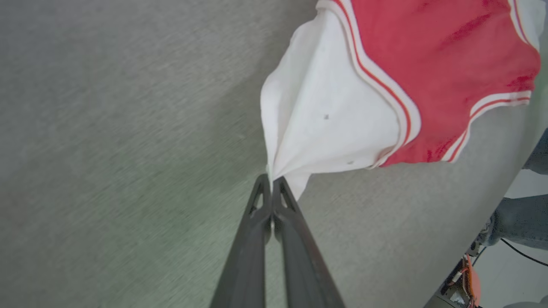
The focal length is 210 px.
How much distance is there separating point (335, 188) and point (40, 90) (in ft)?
0.737

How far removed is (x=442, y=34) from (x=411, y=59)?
0.059 metres

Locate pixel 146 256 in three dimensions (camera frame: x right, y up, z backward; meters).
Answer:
(-0.086, -0.074, -0.141)

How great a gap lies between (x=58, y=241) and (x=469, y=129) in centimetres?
35.9

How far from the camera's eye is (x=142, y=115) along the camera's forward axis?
145 millimetres

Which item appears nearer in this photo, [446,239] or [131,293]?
[131,293]

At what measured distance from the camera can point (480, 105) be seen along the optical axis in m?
0.218

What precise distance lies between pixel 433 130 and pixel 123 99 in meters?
0.259

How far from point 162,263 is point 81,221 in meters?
0.059

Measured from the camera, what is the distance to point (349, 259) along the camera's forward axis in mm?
177

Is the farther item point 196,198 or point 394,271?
point 394,271

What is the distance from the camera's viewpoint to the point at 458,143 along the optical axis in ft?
0.660

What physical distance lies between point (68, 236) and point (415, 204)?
276mm

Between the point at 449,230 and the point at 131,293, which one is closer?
the point at 131,293

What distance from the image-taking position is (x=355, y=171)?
0.587 ft

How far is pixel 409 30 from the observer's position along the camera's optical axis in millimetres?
198

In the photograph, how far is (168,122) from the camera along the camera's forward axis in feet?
0.487

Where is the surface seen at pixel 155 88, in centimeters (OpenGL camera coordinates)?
(-8.4, 4.3, -14.8)

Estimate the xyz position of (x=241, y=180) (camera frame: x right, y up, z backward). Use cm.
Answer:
(-2.3, -2.4, -15.7)

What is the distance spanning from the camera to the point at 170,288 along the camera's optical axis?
14.3cm

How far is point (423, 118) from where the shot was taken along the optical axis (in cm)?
18.9
